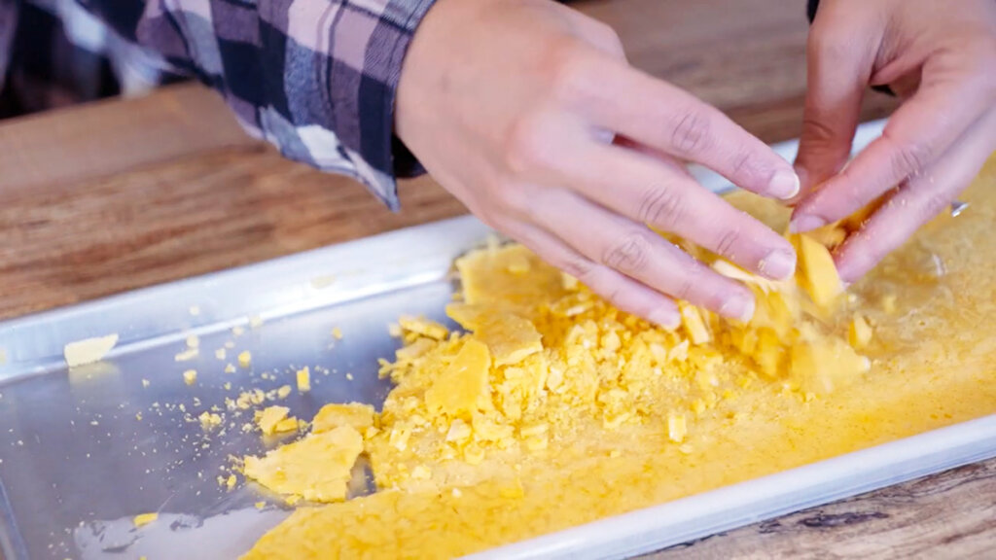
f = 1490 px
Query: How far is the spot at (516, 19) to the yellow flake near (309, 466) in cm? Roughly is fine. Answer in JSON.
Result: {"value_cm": 16}
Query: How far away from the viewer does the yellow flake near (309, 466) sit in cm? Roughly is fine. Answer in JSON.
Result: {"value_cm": 50}
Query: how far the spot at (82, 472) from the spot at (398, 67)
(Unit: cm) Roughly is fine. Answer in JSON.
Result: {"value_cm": 18}
